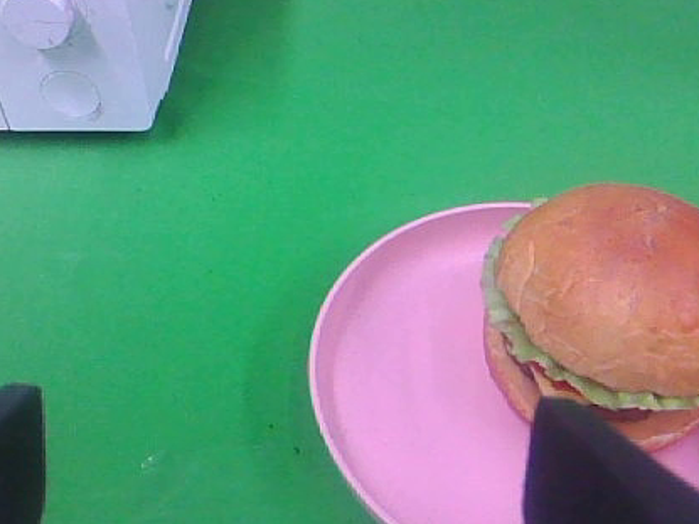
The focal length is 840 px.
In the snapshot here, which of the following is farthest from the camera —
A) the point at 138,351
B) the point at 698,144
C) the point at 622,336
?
the point at 698,144

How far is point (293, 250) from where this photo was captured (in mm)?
470

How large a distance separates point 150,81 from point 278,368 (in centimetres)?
19.5

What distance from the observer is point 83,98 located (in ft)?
1.623

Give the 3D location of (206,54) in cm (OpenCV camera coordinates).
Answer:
(-10.1, -14.7, 58.7)

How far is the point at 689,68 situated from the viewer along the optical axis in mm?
563

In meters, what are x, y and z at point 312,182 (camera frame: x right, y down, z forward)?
(-0.022, -0.047, 0.503)

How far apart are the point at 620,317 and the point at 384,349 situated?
127 millimetres

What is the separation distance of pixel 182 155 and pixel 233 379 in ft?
0.557

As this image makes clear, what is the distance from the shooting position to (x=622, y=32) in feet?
1.926

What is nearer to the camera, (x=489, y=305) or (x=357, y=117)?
(x=489, y=305)

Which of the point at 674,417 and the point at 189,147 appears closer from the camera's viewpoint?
the point at 674,417

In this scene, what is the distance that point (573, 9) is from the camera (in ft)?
1.989

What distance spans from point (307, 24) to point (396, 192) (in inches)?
7.06

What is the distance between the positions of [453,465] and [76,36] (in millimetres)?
304

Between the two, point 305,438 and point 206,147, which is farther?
point 206,147

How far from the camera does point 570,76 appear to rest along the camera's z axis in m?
0.560

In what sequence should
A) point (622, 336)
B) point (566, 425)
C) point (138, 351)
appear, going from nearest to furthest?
point (566, 425)
point (622, 336)
point (138, 351)

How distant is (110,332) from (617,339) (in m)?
0.251

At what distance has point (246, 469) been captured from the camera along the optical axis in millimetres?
387

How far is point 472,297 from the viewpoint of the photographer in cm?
44.3

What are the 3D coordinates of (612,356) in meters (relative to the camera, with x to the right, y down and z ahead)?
(0.101, 0.036, 0.336)

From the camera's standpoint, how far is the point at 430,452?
38.9 centimetres
